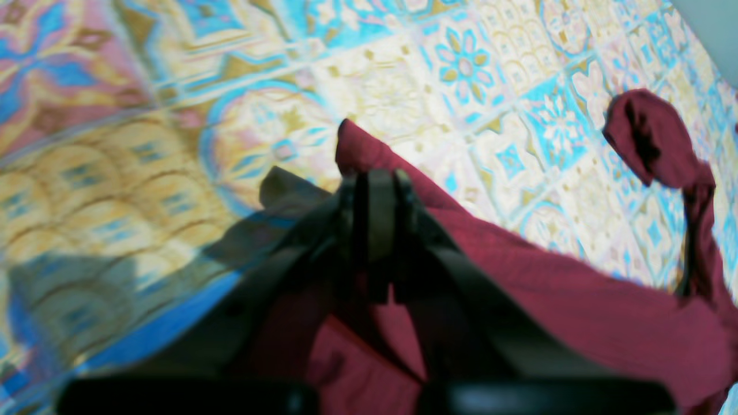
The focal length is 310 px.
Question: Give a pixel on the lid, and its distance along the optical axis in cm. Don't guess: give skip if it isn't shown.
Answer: skip

